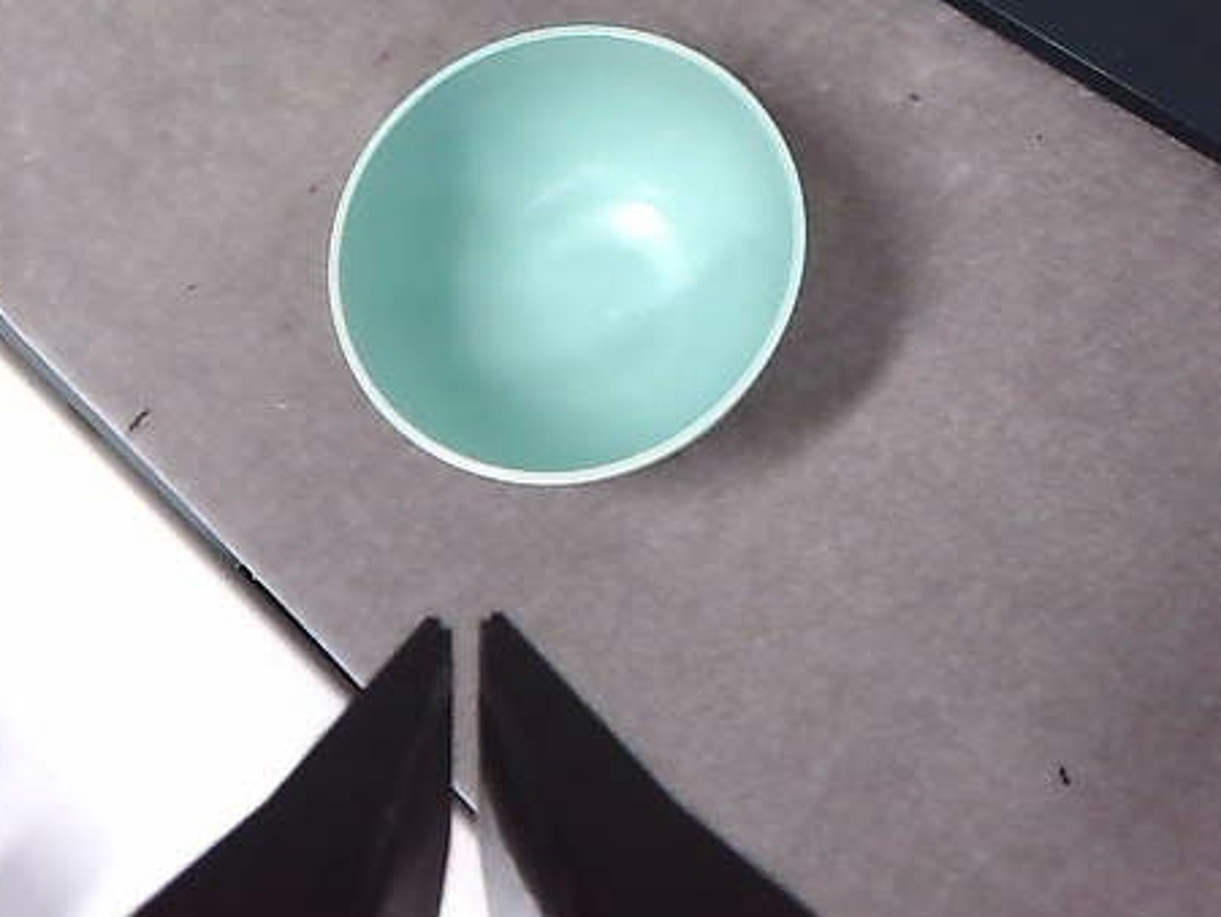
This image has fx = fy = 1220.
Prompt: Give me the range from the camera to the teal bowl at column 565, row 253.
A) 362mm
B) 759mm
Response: A) 362mm

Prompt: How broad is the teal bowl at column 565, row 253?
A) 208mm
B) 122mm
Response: B) 122mm

